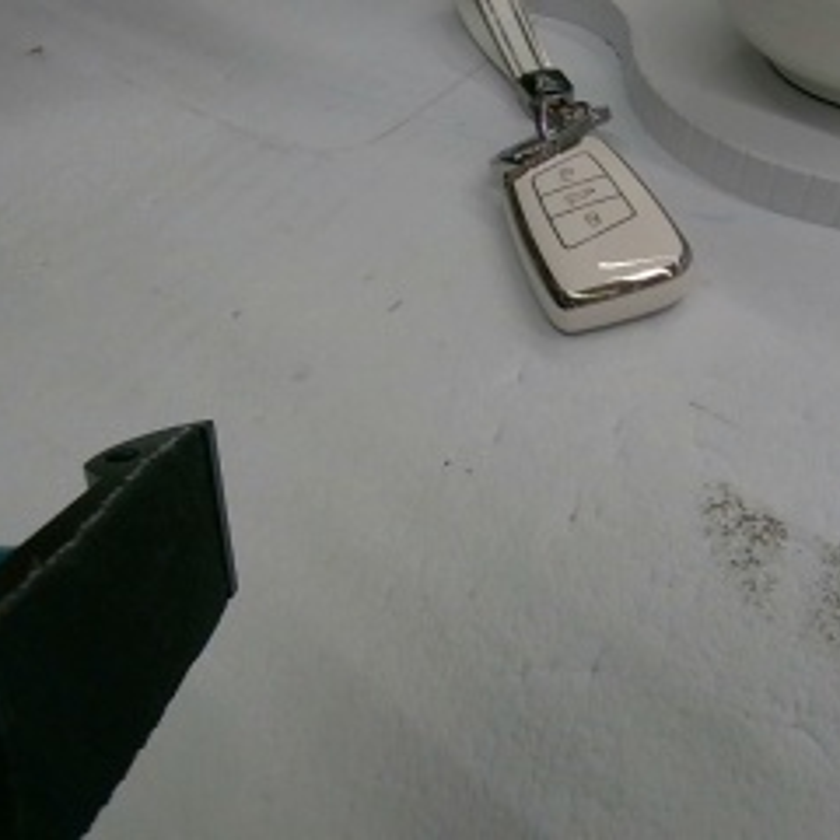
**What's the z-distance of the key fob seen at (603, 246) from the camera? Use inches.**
approx. 7.7 inches

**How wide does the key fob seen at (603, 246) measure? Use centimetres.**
approx. 4.0 centimetres

